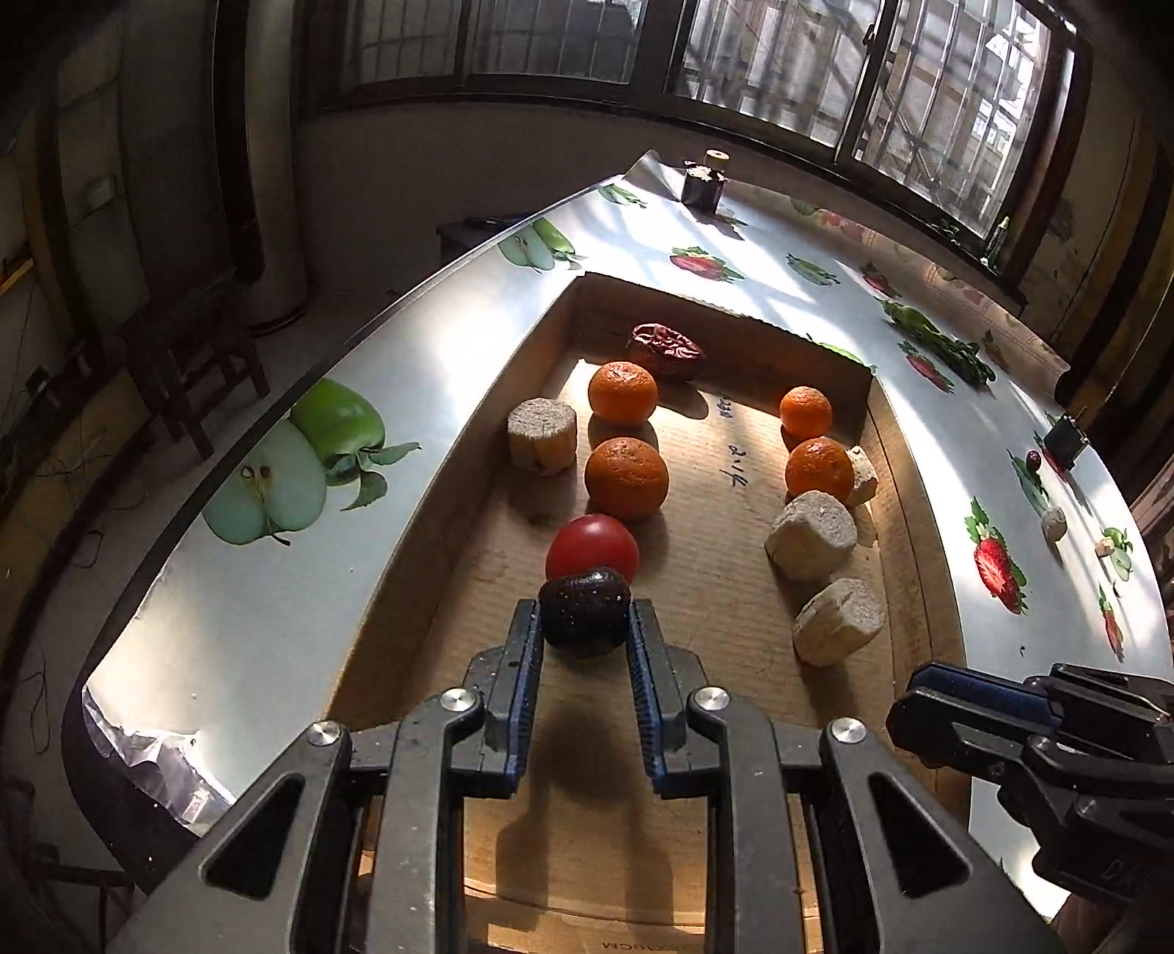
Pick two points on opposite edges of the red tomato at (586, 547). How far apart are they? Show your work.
Real size ≈ 3.0 cm
Edges: (549, 546), (638, 550)
Size in the image = √((638 − 549)² + (550 − 546)²) = 89 px
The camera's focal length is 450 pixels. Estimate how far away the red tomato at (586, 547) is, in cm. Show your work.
Distance from the camera = focal length × real size / size in the image = 450 × 3.0 / 89 = 15.2 cm
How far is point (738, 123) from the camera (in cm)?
95.6
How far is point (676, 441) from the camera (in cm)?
21.9
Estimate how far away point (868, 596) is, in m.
0.14
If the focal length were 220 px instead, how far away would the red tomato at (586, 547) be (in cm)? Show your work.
Distance from the camera = focal length × real size / size in the image = 220 × 3.0 / 89 = 7.4 cm
